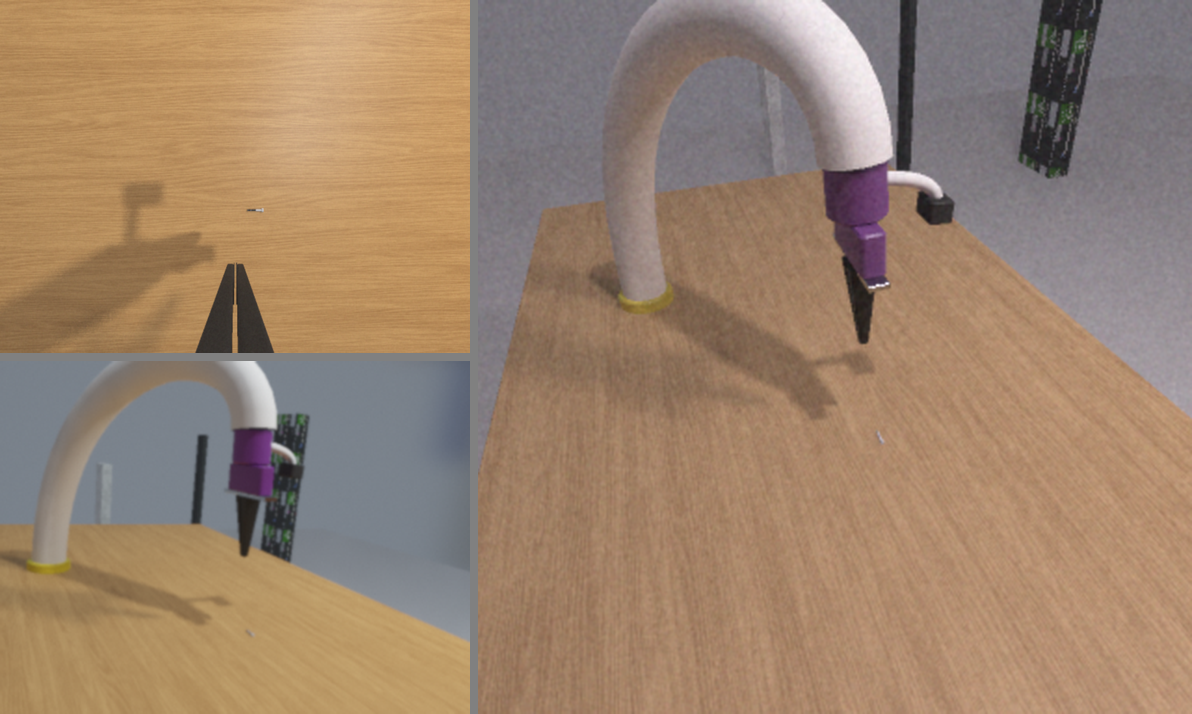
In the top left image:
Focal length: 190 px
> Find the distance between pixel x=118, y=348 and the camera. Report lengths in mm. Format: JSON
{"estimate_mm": 280}
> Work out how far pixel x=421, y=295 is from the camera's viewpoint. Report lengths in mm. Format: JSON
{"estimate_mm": 278}
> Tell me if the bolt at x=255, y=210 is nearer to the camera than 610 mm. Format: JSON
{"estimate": true}
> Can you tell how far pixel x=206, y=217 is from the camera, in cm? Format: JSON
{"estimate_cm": 26.7}
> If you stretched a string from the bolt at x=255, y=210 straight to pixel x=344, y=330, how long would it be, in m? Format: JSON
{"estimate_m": 0.222}
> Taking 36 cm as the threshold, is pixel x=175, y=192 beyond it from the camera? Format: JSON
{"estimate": false}
